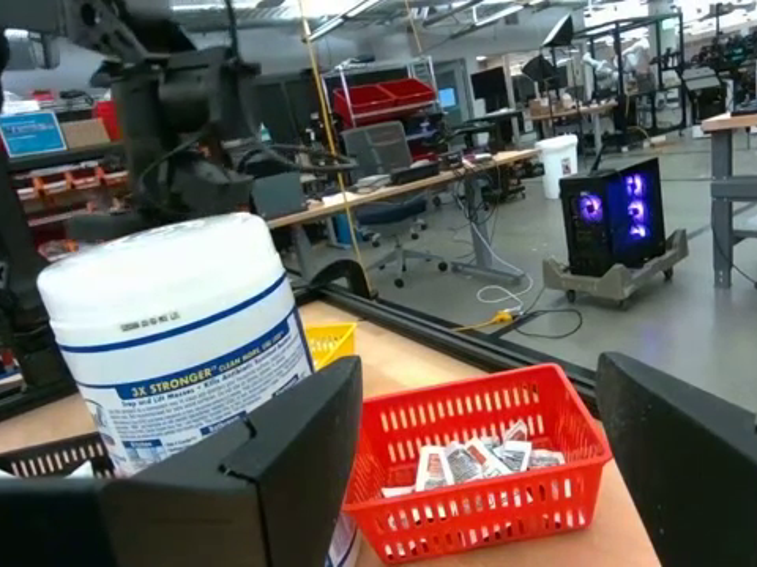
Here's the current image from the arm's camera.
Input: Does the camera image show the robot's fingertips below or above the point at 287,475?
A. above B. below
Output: A. above
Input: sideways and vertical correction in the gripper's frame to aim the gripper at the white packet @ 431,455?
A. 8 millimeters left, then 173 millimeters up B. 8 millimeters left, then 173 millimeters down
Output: B. 8 millimeters left, then 173 millimeters down
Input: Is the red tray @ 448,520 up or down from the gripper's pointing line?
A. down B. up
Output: A. down
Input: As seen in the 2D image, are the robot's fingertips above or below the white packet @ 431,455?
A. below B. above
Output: B. above
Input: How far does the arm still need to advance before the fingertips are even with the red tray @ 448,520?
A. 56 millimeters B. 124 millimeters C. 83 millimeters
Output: B. 124 millimeters
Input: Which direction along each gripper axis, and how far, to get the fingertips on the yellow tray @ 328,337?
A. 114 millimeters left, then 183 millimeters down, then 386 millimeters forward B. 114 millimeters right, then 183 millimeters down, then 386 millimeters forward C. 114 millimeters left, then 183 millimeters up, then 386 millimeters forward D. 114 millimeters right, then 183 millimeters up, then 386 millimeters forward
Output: A. 114 millimeters left, then 183 millimeters down, then 386 millimeters forward
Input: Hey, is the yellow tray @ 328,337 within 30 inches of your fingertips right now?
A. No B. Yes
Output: B. Yes
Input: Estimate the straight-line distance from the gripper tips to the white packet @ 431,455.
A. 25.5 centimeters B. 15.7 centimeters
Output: A. 25.5 centimeters
